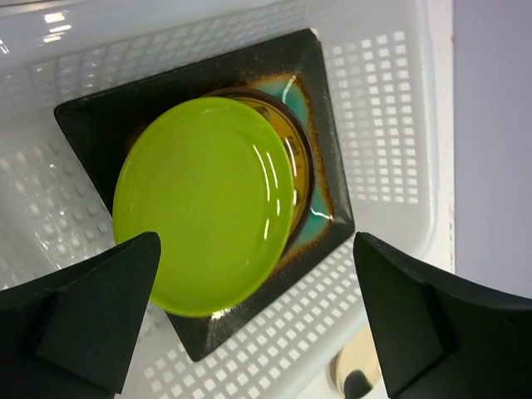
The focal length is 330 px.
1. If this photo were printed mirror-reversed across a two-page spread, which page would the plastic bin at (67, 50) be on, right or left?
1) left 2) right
2
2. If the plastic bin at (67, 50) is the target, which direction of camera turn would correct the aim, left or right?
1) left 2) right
1
